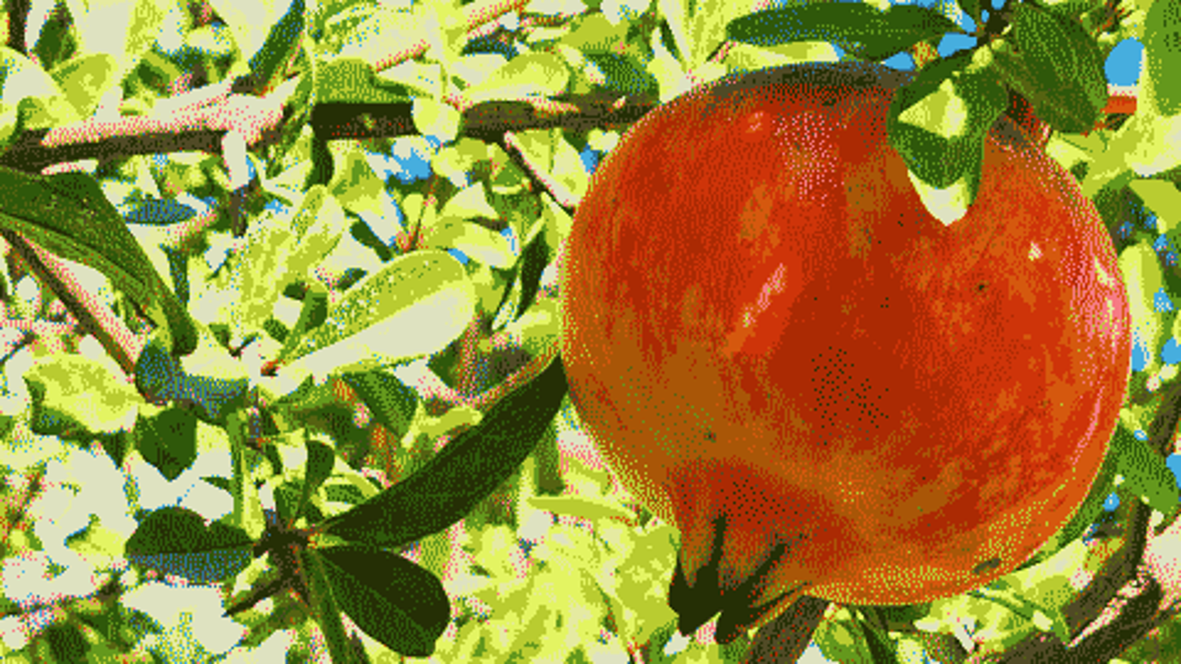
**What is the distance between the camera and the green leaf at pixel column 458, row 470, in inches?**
9.0 in.

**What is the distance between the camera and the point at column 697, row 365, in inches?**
7.6 in.

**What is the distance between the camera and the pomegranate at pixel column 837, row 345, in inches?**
7.3 in.

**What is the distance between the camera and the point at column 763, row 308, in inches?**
7.4 in.

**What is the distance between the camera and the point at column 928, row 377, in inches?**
7.3 in.

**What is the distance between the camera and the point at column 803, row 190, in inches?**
7.5 in.

